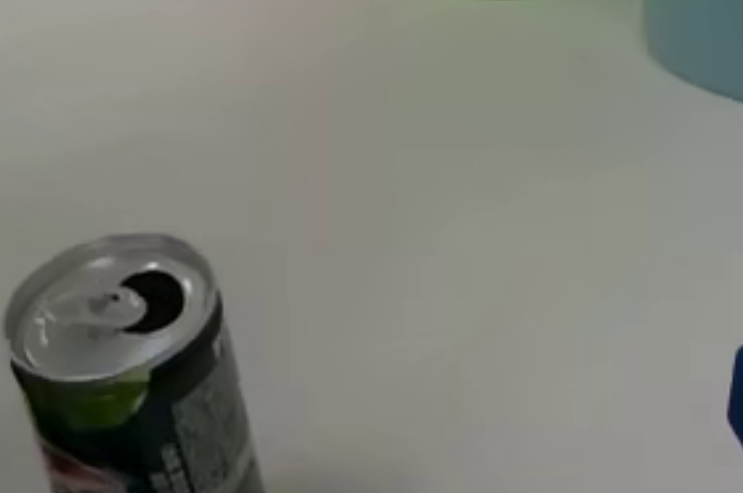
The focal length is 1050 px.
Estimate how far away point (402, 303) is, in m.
0.39
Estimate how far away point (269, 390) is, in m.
0.36
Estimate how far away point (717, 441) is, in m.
0.32
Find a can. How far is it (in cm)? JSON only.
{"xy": [136, 433], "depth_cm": 24.1}
